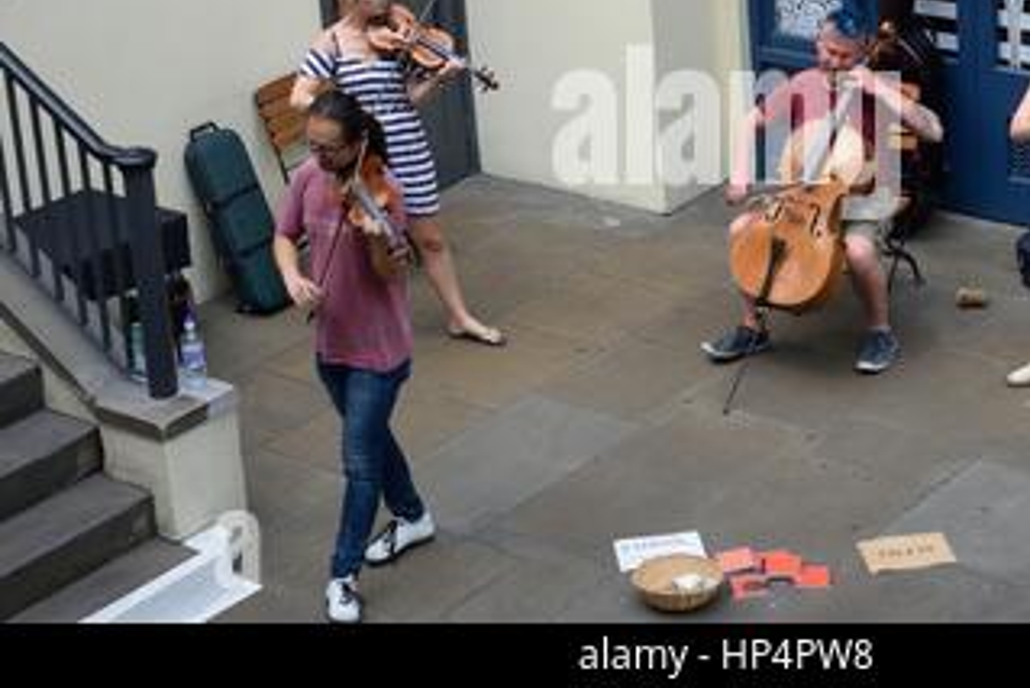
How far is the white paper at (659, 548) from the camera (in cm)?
767.2
